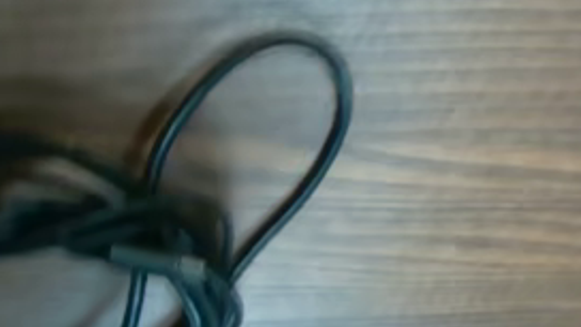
Q1. Tell me the distance from the viewpoint to the spot at pixel 193,304.
[a] 25 centimetres
[b] 40 centimetres
A1. a

Q2. Tell me the distance from the viewpoint to the spot at pixel 154,26.
[a] 14 centimetres
[b] 23 centimetres
A2. b

Q3. Tell me the distance from the viewpoint to the spot at pixel 124,189.
[a] 17 centimetres
[b] 24 centimetres
A3. b

